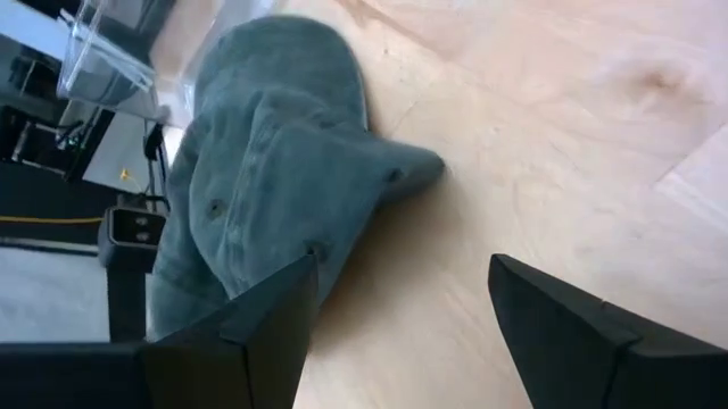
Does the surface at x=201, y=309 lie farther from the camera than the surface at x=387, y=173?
Yep.
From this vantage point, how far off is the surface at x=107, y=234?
Around 26.7 cm.
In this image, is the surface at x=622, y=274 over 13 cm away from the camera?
Nope.
